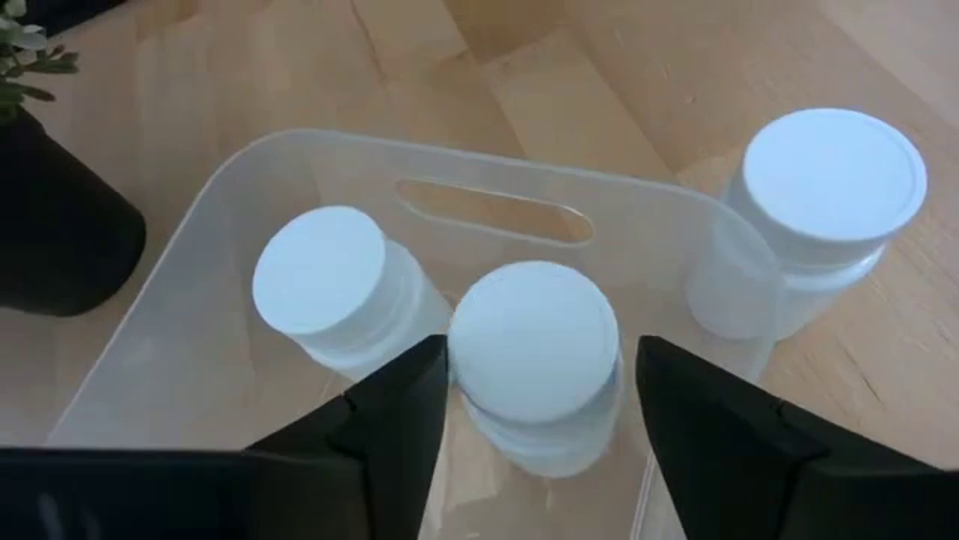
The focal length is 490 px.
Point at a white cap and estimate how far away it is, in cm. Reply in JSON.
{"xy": [827, 186], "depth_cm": 10.7}
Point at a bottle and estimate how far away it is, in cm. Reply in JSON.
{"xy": [348, 297], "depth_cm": 11.5}
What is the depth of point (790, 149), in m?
0.112
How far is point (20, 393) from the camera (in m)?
0.214
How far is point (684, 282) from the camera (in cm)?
16.8
